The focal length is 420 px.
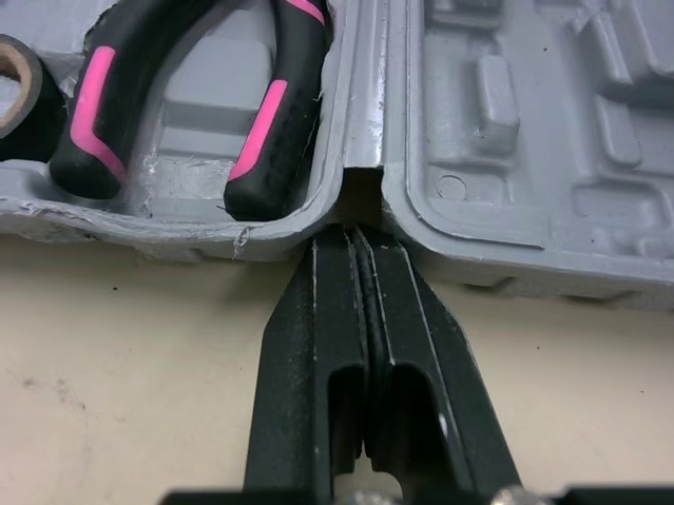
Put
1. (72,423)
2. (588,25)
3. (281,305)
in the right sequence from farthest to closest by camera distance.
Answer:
(588,25), (72,423), (281,305)

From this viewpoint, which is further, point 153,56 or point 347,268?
point 153,56

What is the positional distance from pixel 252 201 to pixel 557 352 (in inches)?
3.15

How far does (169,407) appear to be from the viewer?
0.290ft

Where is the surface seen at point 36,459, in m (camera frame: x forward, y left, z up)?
(0.084, 0.062, -0.043)

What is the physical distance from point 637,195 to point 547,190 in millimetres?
24

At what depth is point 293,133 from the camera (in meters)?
0.088

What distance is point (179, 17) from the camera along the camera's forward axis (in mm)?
101

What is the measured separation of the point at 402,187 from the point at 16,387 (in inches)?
3.75

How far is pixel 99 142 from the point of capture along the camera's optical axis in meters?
0.082

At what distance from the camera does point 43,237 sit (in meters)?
0.089

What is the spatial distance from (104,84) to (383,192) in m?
0.062

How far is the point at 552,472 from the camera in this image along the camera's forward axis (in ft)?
0.285

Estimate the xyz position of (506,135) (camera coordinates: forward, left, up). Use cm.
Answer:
(10.0, -4.1, 2.9)

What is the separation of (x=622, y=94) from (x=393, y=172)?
75 millimetres

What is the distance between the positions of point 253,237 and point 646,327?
100 mm

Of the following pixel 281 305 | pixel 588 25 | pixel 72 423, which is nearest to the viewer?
pixel 281 305

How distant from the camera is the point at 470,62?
0.111m

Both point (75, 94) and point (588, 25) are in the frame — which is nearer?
point (75, 94)

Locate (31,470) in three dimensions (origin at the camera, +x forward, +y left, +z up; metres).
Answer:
(0.083, 0.063, -0.045)

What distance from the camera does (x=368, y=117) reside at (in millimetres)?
87

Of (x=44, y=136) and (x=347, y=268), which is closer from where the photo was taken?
(x=347, y=268)

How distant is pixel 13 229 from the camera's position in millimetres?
84
